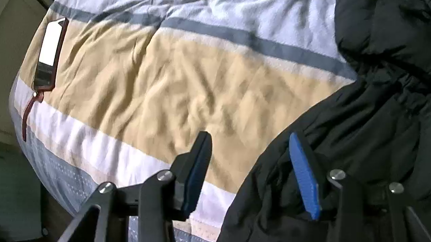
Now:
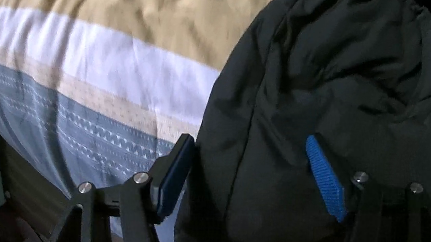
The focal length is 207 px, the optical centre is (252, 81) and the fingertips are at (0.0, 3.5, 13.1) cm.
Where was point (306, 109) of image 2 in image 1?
[290, 230]
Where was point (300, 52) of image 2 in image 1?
[290, 188]
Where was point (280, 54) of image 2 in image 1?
[272, 193]
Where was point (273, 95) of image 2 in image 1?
[264, 224]
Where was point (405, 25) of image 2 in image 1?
[398, 137]
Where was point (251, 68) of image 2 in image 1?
[251, 203]
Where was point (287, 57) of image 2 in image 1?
[280, 192]
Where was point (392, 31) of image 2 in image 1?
[378, 154]
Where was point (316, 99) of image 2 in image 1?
[299, 223]
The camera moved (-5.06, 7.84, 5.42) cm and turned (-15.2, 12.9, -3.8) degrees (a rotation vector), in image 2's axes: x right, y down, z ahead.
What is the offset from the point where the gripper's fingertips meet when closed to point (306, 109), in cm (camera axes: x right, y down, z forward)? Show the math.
Match in image 1: (290, 230)
Lens distortion: too large to triangulate
Depth ≈ 13.9 cm
Right of the camera = (x - centre x) × depth / focal length = (306 - 252) × 13.9 / 207 = 3.6 cm
Down from the camera = (y - centre y) × depth / focal length = (109 - 81) × 13.9 / 207 = 1.9 cm
From the fingertips = (right, down, depth) - fingertips = (3.6, 1.9, 13.9) - (0.0, 3.5, 13.1) = (3.6, -1.6, 0.8) cm
Between the fingers? maybe
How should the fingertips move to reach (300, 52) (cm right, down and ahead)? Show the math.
Match in image 1: (290, 188)
Lens distortion: too large to triangulate
Depth ≈ 15.6 cm
Right of the camera ≈ 3.8 cm
Down from the camera ≈ -2.2 cm
From the fingertips = (right, down, depth) - fingertips = (3.8, -2.2, 15.6) - (0.0, 3.5, 13.1) = (3.8, -5.7, 2.5) cm
Between the fingers? no
